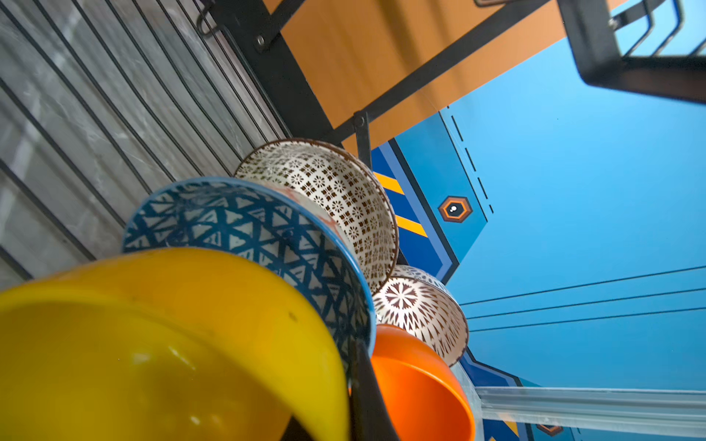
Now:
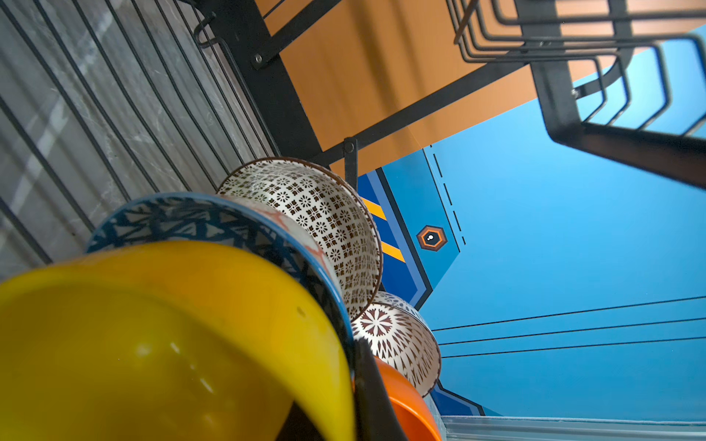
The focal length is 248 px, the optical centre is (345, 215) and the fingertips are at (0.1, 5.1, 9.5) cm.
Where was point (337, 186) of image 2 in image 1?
[346, 162]
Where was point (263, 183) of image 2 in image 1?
[276, 168]
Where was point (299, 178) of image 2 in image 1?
[311, 158]
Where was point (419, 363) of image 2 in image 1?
[446, 333]
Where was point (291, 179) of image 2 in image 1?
[303, 160]
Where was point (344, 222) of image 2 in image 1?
[359, 199]
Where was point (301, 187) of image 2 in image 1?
[314, 168]
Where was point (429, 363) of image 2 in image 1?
[457, 333]
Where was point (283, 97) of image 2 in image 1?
[289, 77]
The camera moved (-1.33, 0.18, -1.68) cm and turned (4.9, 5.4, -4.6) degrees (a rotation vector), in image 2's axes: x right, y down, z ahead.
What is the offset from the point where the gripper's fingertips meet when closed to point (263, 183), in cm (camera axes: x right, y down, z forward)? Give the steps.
In image 1: (276, 168)
Lens distortion: small
Corrected for the turn = (276, 168) rotated by (-4.9, -5.4, 4.6) degrees = (254, 182)
Disparity in x = 254 − 263 = -9 px, too small to triangulate
Depth by eye ≈ 19.0 cm
Right of the camera ≈ -6.3 cm
Down from the camera ≈ -2.3 cm
From the fingertips = (right, down, depth) − fingertips = (-6.3, -2.3, 19.0) − (0.1, 5.1, 9.5) = (-6.4, -7.4, 9.5) cm
Between the fingers? no
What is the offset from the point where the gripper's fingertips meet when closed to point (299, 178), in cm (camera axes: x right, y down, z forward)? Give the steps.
In image 1: (311, 158)
Lens distortion: small
Corrected for the turn = (311, 158) rotated by (-4.9, -5.4, 4.6) degrees = (291, 176)
Disparity in x = 291 − 299 = -8 px, too small to triangulate
Depth by eye ≈ 18.8 cm
Right of the camera = (x − centre x) × depth / focal length = (299 − 345) × 18.8 / 248 = -3.5 cm
Down from the camera = (y − centre y) × depth / focal length = (178 − 215) × 18.8 / 248 = -2.8 cm
From the fingertips = (right, down, depth) − fingertips = (-3.5, -2.8, 18.8) − (0.1, 5.1, 9.5) = (-3.6, -7.9, 9.3) cm
Between the fingers? no
